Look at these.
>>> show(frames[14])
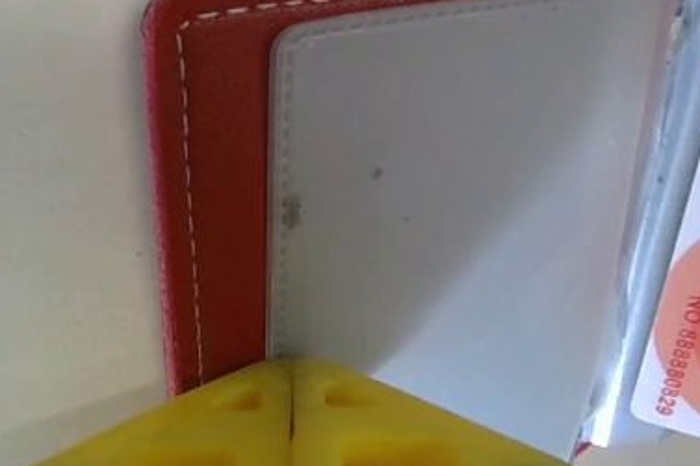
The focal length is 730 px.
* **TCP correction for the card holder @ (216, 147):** 0.8 cm left / 3.7 cm up
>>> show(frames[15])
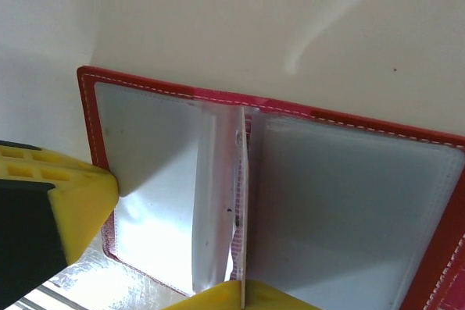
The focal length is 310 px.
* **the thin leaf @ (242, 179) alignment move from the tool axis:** 0.0 cm left / 2.3 cm up
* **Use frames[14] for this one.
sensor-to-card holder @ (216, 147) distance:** 7.7 cm
